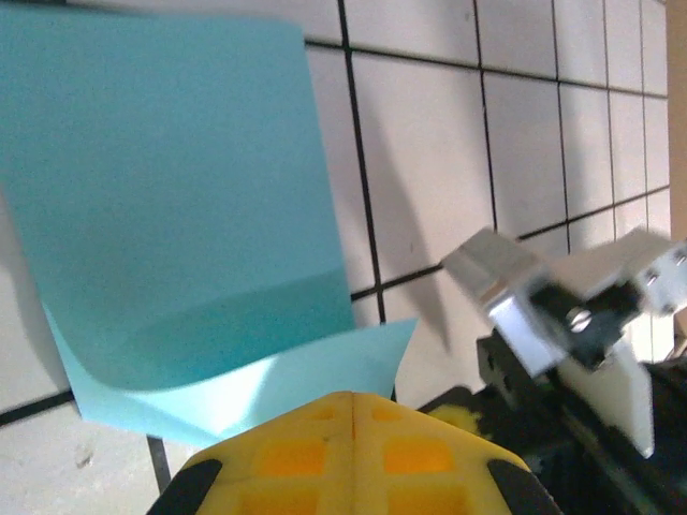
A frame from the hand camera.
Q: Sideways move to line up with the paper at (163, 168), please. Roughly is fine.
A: 0.05 meters to the left, approximately.
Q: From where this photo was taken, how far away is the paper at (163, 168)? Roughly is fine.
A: It's about 0.13 meters away.
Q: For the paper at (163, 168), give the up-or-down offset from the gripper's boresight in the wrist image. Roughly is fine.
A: Move 0.04 meters up.
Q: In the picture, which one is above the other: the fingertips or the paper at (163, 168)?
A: In the picture, the paper at (163, 168) is above the fingertips.
